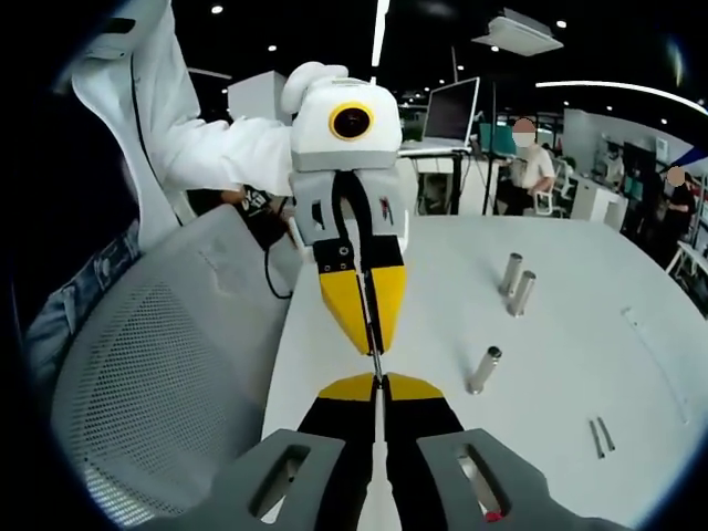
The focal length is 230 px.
<question>what depth is the spot at pixel 409,281 at</question>
<answer>14.1 in</answer>
<question>Quick sanity check: the spot at pixel 319,298 more than 19 in out from the camera?</question>
<answer>no</answer>
<question>Between the spot at pixel 476,185 and the spot at pixel 410,402, what's closest to the camera?</question>
<answer>the spot at pixel 410,402</answer>
<question>camera to the spot at pixel 441,281 distance pls</question>
<answer>13.9 in</answer>
<question>how far behind the spot at pixel 378,117, depth-wise, is the spot at pixel 521,152?</question>
<answer>49.8 in</answer>
